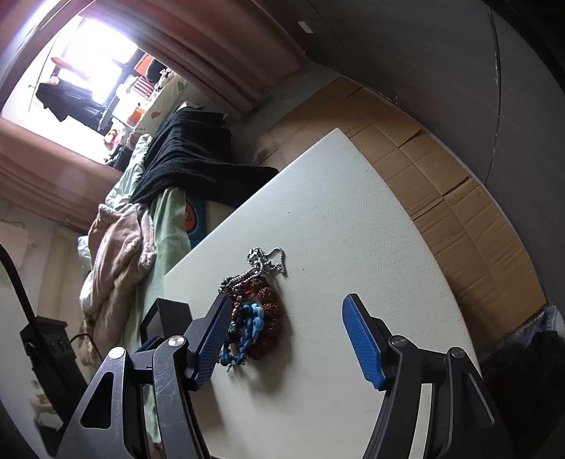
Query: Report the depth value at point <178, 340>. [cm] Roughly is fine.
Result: 8 cm
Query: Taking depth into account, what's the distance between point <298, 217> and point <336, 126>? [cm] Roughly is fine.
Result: 81 cm
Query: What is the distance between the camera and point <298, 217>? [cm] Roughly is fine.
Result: 24 cm
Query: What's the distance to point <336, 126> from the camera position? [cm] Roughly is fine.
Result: 85 cm
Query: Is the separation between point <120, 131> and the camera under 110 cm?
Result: no
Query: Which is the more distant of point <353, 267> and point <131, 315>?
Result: point <131, 315>
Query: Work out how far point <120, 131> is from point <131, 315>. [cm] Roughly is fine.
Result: 238 cm
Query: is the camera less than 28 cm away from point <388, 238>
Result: yes
